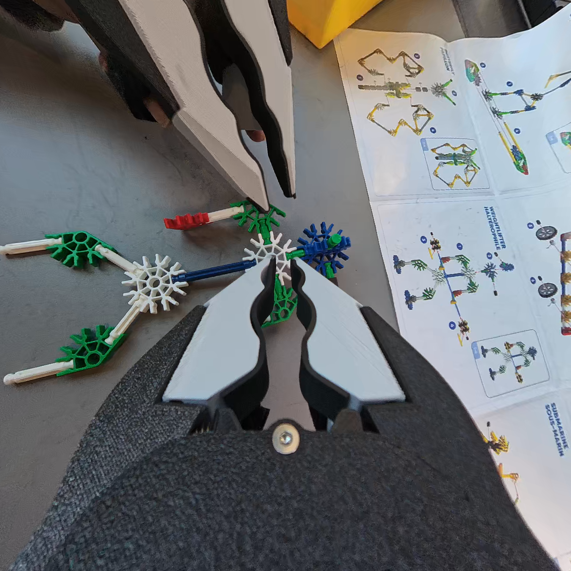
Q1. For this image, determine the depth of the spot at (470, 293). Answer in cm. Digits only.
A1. 21.3

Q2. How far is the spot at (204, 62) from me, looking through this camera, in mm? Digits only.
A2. 105

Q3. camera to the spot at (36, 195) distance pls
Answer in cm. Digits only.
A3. 15.4

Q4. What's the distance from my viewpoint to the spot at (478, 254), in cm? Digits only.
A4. 22.3

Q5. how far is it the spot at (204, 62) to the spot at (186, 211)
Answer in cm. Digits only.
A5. 8.9

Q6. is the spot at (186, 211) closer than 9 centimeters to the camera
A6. No

